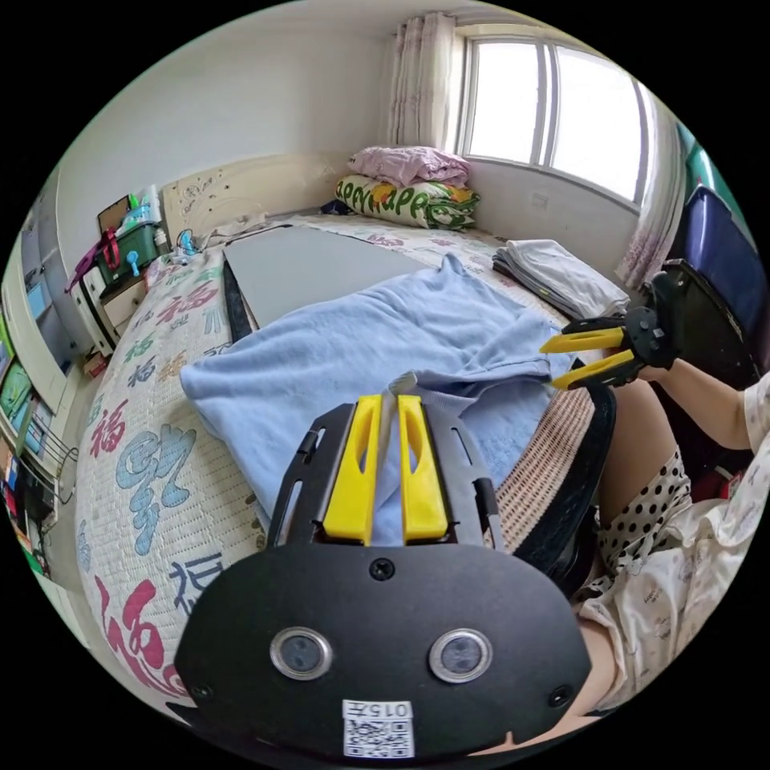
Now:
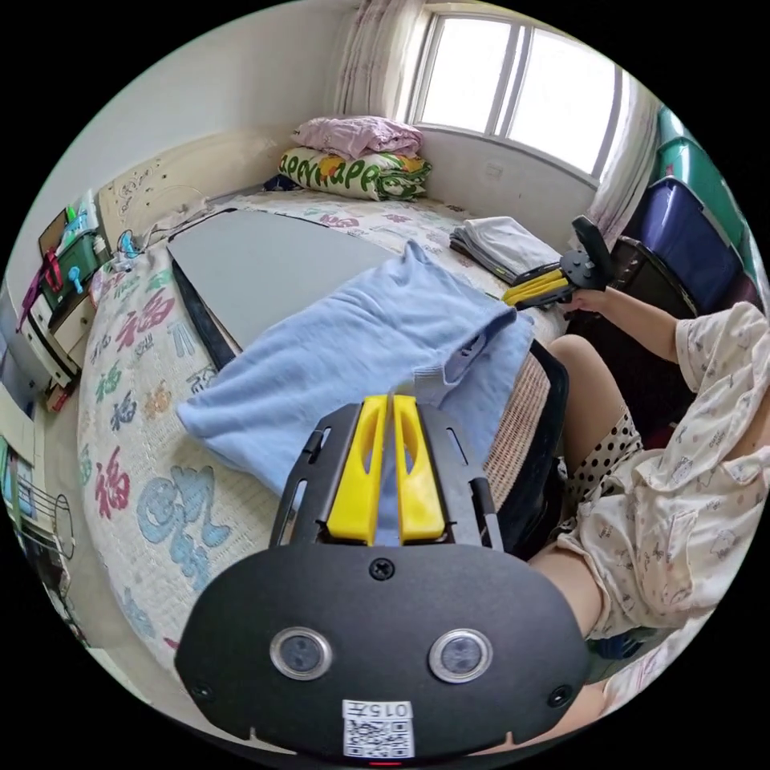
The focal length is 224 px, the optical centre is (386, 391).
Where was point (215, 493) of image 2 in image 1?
[189, 456]
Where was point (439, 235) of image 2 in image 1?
[483, 258]
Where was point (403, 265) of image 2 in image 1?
[438, 274]
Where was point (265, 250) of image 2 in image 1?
[308, 256]
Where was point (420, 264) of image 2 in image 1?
[457, 276]
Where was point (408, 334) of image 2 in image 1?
[432, 331]
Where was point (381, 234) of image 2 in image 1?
[424, 253]
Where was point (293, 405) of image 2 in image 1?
[287, 380]
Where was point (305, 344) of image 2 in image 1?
[318, 327]
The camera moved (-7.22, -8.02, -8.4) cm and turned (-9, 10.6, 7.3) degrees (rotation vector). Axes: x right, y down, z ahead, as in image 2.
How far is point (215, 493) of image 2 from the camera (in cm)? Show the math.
Same point in image 1: (189, 456)
Lens distortion: too large to triangulate
Estimated depth ≈ 36.8 cm
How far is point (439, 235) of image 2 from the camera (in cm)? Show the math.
Same point in image 1: (483, 258)
Lens distortion: too large to triangulate
Estimated depth ≈ 126.2 cm
